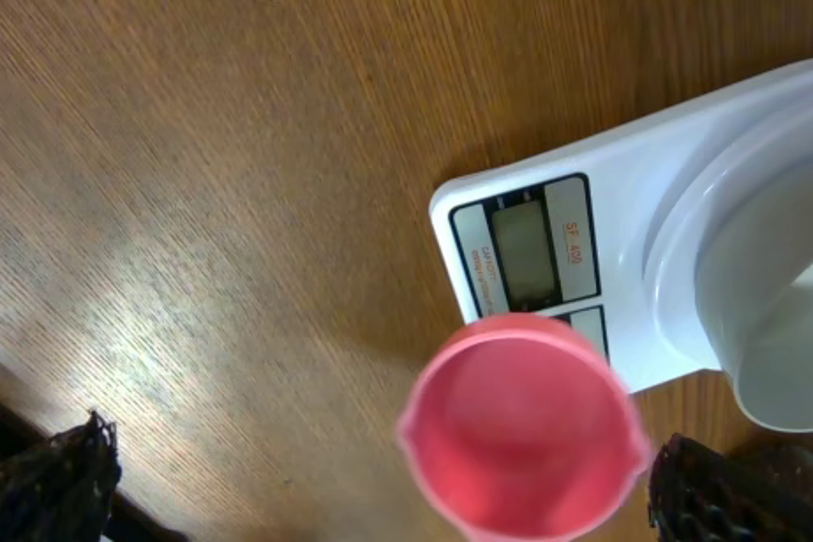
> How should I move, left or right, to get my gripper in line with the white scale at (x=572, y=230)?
Right.
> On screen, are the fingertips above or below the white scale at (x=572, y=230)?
Below.
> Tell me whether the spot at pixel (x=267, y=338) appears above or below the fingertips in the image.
Above.
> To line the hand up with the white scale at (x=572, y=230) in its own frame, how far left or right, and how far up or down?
Right 7.4cm, down 2.1cm.
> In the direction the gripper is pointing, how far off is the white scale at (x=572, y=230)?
~14.7cm.
